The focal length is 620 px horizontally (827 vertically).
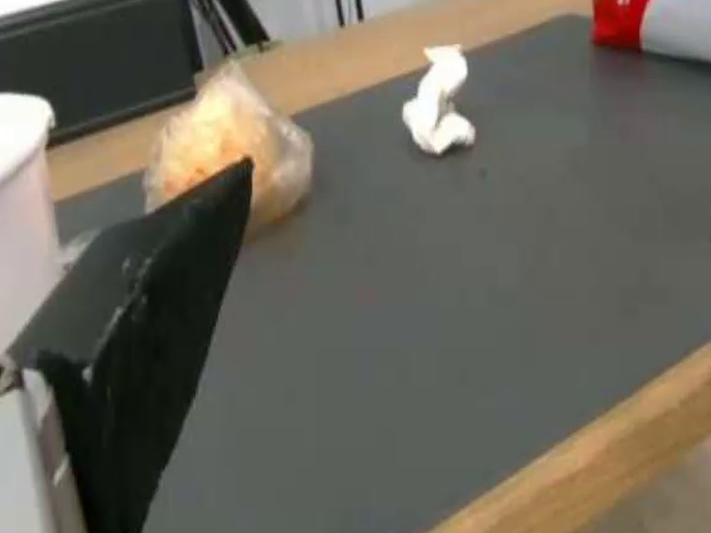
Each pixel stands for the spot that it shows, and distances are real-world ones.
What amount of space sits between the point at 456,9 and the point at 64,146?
17.57 inches

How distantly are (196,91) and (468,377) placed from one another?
509mm

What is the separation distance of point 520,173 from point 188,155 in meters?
0.195

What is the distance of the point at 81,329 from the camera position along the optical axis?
0.084 m

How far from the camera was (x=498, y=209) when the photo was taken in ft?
1.104

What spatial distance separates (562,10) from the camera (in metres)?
0.635

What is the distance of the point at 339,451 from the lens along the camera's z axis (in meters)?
0.232

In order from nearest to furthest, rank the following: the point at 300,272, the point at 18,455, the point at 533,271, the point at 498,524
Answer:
the point at 18,455
the point at 498,524
the point at 533,271
the point at 300,272

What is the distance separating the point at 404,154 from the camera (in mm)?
424

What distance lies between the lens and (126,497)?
0.291 ft

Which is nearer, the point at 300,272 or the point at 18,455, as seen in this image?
the point at 18,455

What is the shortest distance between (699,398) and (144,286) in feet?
0.658

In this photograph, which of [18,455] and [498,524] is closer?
[18,455]

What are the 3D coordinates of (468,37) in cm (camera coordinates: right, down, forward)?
(12.0, -18.3, 63.3)

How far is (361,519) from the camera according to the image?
20.8 cm

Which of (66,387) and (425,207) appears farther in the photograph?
(425,207)

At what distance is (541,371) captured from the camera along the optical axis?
0.237 m

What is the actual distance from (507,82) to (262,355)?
0.299m

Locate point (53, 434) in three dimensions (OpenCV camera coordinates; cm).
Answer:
(-3.4, 1.4, 7.7)

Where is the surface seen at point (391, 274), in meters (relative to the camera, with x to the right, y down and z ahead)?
(0.019, 0.002, 0.312)

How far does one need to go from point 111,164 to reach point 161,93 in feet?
0.404

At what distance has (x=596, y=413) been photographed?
214 millimetres

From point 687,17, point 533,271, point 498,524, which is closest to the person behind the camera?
point 498,524
